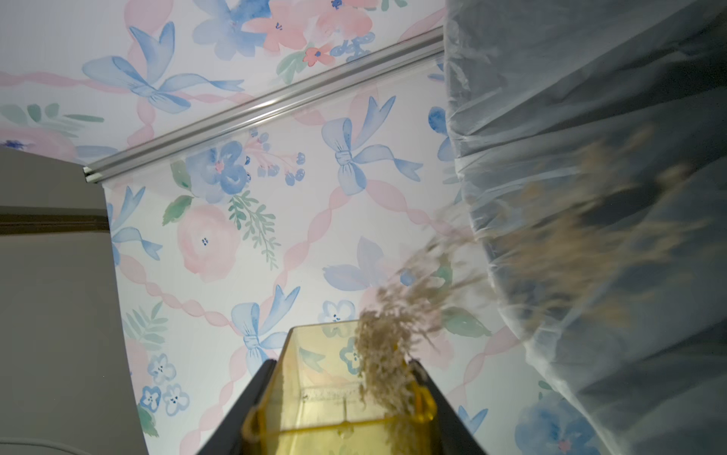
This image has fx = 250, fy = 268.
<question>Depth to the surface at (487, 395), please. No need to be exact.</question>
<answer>The surface at (487, 395) sits about 46 cm away.</answer>
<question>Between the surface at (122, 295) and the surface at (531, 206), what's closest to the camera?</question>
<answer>The surface at (531, 206) is closest.</answer>
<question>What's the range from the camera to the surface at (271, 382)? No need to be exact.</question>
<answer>It's 8 cm away.</answer>
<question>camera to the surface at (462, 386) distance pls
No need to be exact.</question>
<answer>Estimated at 46 cm.</answer>
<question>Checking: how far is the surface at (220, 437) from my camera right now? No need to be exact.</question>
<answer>It's roughly 6 cm from the lens.</answer>
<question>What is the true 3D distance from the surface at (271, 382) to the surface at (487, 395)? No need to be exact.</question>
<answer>The distance is about 53 cm.</answer>
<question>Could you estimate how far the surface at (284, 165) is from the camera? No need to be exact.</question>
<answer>The depth is 51 cm.</answer>
